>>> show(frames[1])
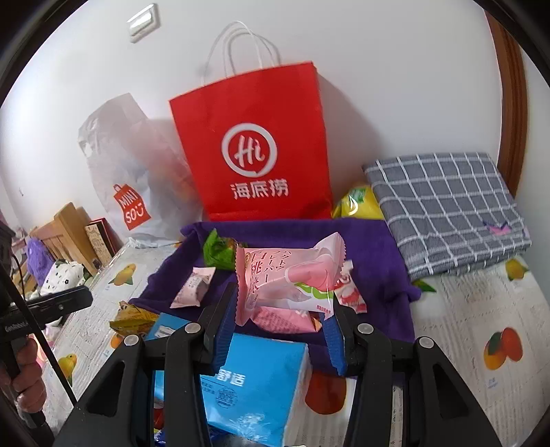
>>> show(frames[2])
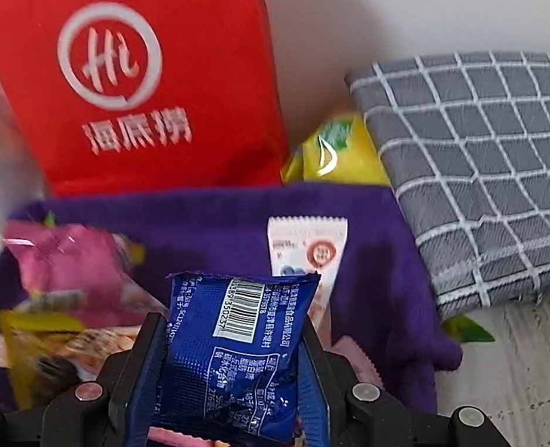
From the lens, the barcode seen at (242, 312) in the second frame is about 11 cm away.
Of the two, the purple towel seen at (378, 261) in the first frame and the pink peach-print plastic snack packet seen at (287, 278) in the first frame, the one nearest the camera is the pink peach-print plastic snack packet.
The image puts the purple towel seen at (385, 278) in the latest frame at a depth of 21 cm.
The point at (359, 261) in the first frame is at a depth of 27 cm.
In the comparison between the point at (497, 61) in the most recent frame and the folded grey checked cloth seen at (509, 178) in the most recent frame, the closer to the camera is the folded grey checked cloth seen at (509, 178) in the most recent frame.
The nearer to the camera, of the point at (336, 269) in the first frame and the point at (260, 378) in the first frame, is the point at (336, 269) in the first frame.
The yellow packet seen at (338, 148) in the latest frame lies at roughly 29 cm from the camera.
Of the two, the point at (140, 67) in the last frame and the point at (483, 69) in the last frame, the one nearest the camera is the point at (140, 67) in the last frame.
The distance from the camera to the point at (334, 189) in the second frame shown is 27 cm.
